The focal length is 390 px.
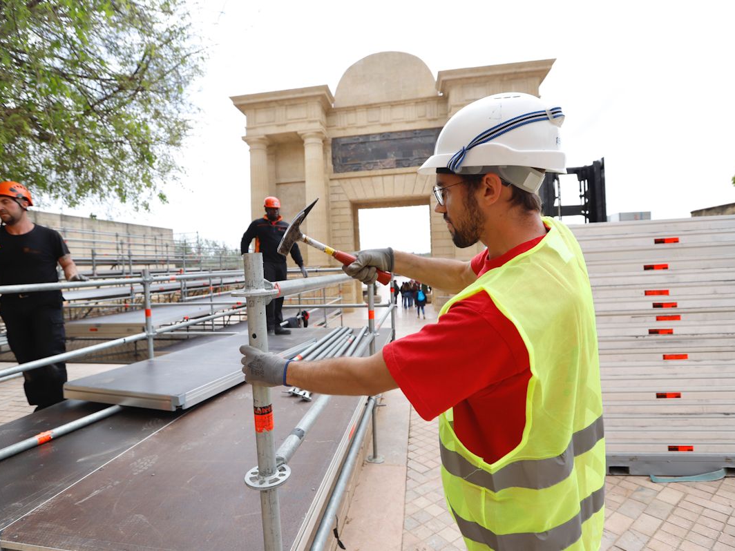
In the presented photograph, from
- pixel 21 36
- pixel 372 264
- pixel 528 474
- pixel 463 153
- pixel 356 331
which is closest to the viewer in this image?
pixel 528 474

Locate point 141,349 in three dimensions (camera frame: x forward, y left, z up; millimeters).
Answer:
(7328, 4408, -1444)

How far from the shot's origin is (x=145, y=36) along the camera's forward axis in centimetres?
475

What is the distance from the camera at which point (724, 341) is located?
3.49 m

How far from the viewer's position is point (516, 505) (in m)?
1.04

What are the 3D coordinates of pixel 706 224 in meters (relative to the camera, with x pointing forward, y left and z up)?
(3.54, -3.00, 0.46)

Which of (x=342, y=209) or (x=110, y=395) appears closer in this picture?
(x=110, y=395)

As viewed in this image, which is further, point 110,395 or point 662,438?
point 662,438

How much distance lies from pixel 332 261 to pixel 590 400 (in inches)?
607

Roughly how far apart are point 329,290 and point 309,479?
45.5 feet

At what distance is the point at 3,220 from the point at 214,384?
225 cm

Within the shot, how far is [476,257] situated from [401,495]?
2.27 metres

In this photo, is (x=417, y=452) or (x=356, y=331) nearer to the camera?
(x=417, y=452)

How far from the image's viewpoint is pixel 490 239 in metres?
1.26

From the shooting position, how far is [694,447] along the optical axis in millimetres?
3496

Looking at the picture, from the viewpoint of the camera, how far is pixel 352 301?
16.1 m

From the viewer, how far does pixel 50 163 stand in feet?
16.1

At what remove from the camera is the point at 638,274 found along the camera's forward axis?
11.8 feet

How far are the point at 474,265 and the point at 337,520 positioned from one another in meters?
1.78

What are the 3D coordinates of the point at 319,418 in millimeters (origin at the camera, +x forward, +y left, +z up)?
(2723, 343, -1012)

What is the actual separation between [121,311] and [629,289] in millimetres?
12516

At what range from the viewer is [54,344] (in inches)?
125

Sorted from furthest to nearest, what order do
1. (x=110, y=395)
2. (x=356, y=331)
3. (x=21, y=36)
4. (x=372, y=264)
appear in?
(x=356, y=331) > (x=21, y=36) > (x=110, y=395) > (x=372, y=264)
